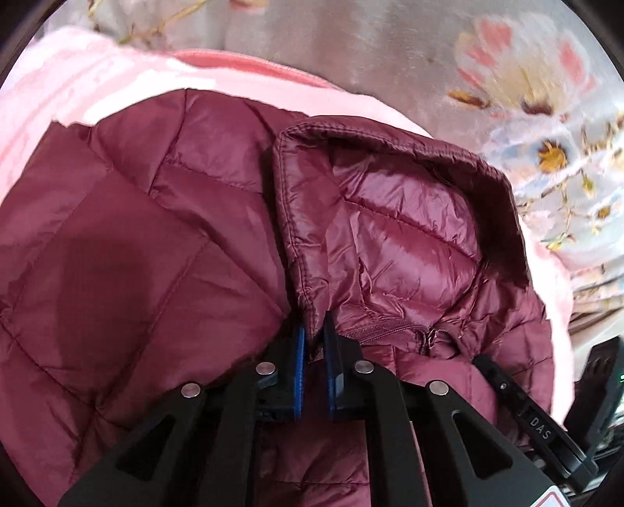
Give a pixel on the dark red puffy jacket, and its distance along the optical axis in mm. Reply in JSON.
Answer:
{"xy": [129, 242], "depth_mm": 79}

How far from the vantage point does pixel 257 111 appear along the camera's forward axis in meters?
0.122

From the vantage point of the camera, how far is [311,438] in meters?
0.076

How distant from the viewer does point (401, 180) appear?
5.94 inches

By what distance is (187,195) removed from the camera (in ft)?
0.319

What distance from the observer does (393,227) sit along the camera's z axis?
14.8 cm

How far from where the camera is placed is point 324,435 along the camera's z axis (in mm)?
77

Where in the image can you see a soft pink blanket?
[98, 78]

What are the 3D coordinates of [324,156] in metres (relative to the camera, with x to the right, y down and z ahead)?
(0.006, -0.061, 0.131)

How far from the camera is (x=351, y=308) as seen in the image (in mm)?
123

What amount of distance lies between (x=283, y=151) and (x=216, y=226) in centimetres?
5.0

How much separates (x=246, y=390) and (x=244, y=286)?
0.157 ft

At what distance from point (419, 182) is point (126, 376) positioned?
0.200 metres

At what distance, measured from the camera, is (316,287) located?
0.361 feet

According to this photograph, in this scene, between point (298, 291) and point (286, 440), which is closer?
point (286, 440)

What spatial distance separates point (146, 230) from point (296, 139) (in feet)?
0.284

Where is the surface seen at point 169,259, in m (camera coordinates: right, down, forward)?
(-0.059, -0.001, 0.086)

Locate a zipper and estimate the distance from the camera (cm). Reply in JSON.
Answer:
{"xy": [386, 332], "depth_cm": 12.9}

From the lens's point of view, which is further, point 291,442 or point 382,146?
point 382,146

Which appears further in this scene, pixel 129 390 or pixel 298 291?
pixel 298 291
